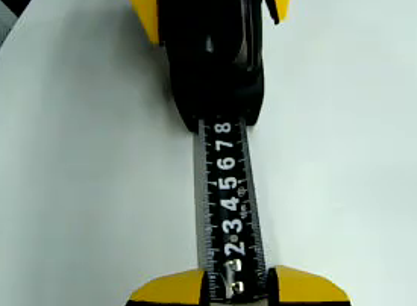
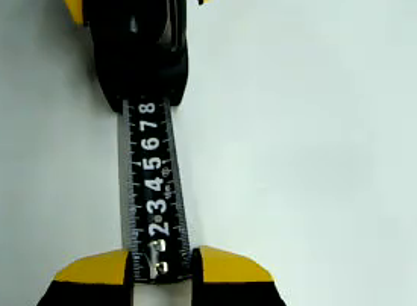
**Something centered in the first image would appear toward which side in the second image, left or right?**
Left

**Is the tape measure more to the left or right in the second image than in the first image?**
Left

